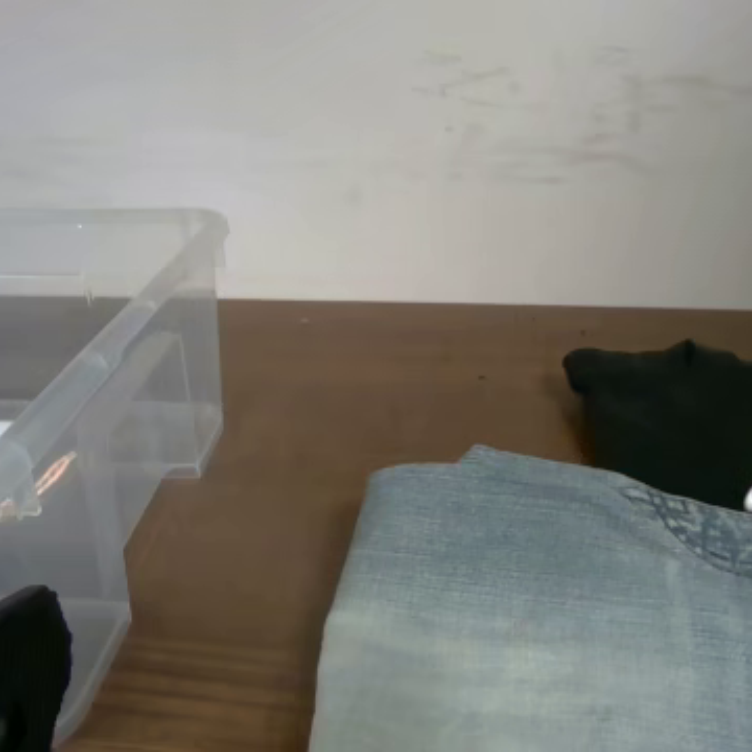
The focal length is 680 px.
Prompt: How far are you from the black garment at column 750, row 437? Measure from the fingertips. Give it in centimeters. Round it. Leave out the unit.
Response: 35

